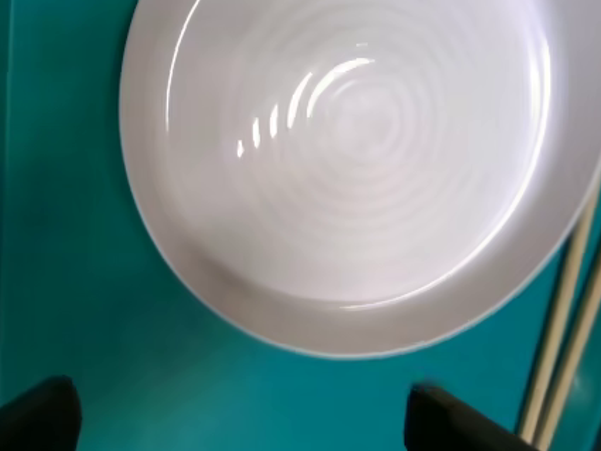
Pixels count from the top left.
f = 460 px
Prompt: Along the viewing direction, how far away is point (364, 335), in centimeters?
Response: Depth: 19.1 centimeters.

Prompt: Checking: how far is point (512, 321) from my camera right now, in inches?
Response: Approximately 9.1 inches.

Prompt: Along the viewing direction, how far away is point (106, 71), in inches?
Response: Somewhere near 6.4 inches.

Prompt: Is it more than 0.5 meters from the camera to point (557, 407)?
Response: No

